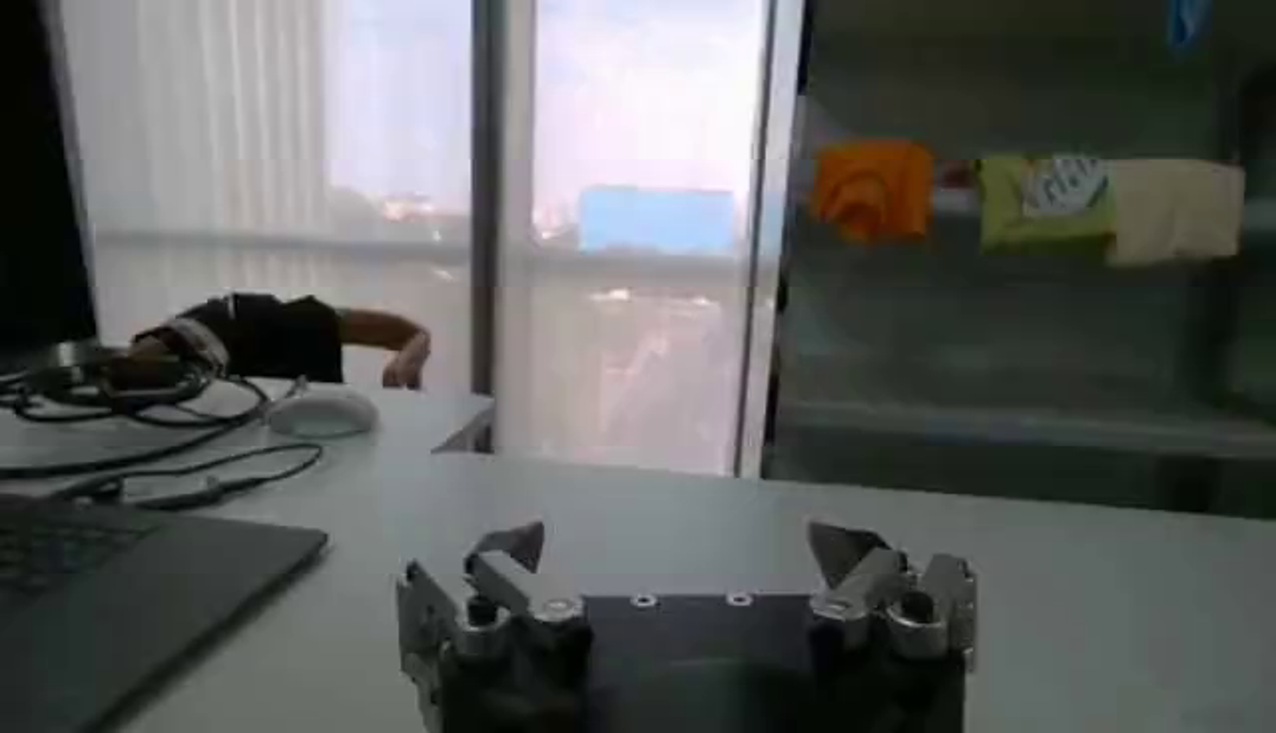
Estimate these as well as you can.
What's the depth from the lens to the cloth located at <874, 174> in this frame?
40.3in.

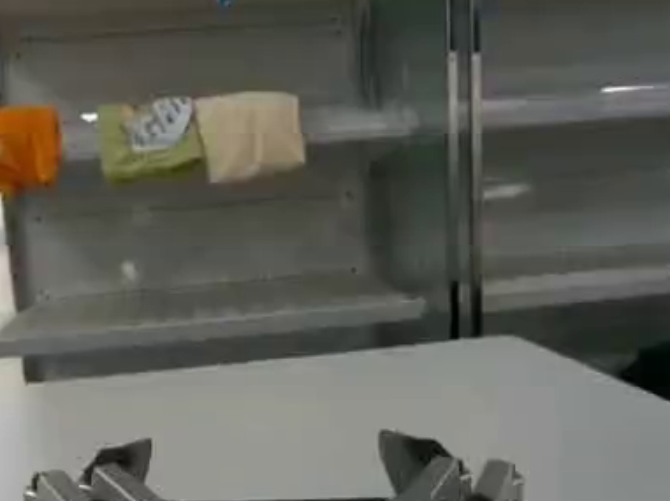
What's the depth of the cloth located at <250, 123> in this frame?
43.1in.

